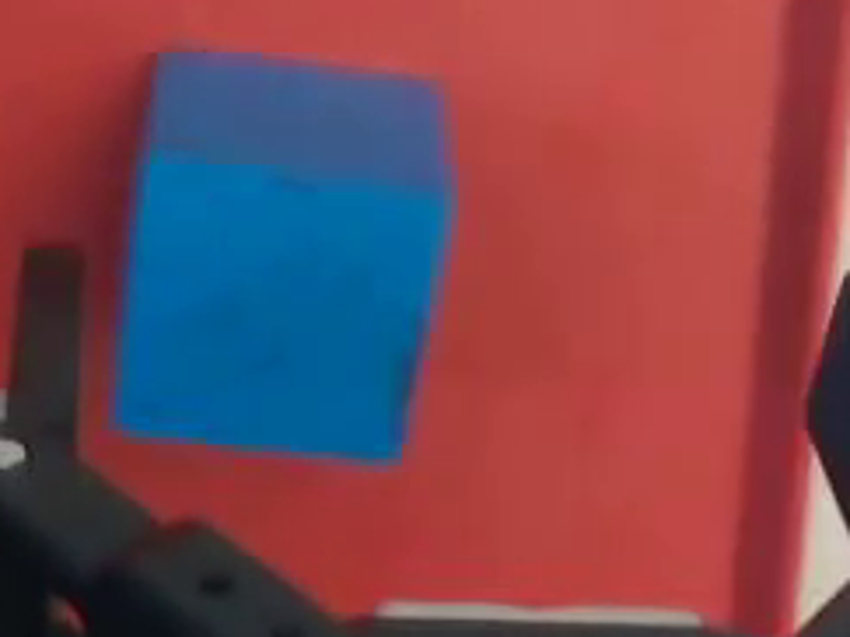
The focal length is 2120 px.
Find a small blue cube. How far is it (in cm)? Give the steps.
Location: (295, 187)
Edges: (132, 238), (438, 273)
Size in the image = √((438 - 132)² + (273 - 238)²) = 308 px
Actual size ≈ 4.5 cm
Depth = focal length · actual size / size in the image = 2120 · 4.5 / 308 = 31.0 cm
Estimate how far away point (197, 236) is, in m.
0.309
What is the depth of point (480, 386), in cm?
39.9
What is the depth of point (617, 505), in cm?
41.3
